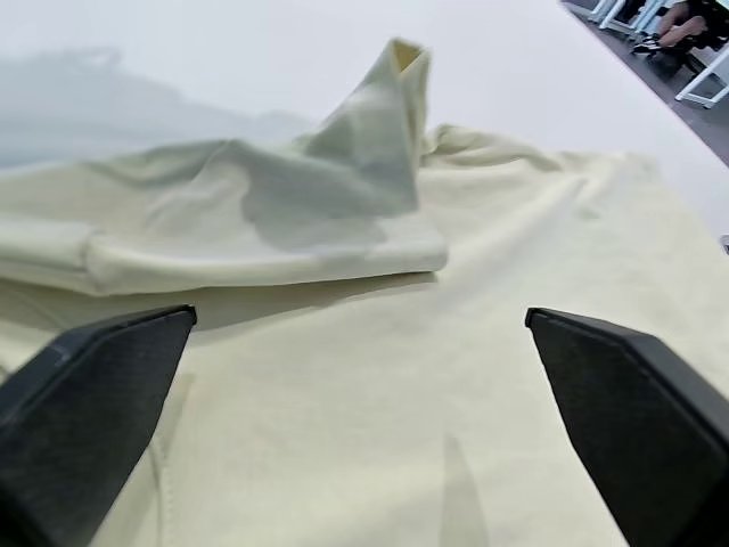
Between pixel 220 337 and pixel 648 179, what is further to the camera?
pixel 648 179

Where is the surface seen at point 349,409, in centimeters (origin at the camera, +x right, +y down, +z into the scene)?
(-0.5, 3.9, 11.4)

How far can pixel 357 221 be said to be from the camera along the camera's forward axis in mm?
148

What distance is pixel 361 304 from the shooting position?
0.446 ft

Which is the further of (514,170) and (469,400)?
(514,170)

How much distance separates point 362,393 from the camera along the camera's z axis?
118mm

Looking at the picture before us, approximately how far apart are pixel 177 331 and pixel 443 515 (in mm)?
93

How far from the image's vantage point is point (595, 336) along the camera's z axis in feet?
0.234

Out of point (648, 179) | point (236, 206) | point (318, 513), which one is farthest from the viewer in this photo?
point (648, 179)

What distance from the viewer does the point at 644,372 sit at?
58mm

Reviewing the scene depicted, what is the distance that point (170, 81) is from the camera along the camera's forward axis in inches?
6.87

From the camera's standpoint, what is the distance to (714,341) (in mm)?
193

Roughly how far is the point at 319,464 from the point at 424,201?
134mm

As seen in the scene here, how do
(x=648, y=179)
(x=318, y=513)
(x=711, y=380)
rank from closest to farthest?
(x=318, y=513)
(x=711, y=380)
(x=648, y=179)

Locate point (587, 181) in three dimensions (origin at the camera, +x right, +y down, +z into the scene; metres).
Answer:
(0.158, -0.078, 0.244)

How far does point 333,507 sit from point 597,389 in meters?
0.075

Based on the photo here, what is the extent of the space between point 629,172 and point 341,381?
29.6 cm

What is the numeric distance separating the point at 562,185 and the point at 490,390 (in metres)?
0.168

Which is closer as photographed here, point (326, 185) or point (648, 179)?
point (326, 185)

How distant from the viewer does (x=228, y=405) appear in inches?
4.10

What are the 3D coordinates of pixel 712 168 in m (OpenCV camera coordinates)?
(0.356, -0.127, 0.346)

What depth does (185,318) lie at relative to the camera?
8.7 cm

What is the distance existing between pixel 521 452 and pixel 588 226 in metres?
0.158
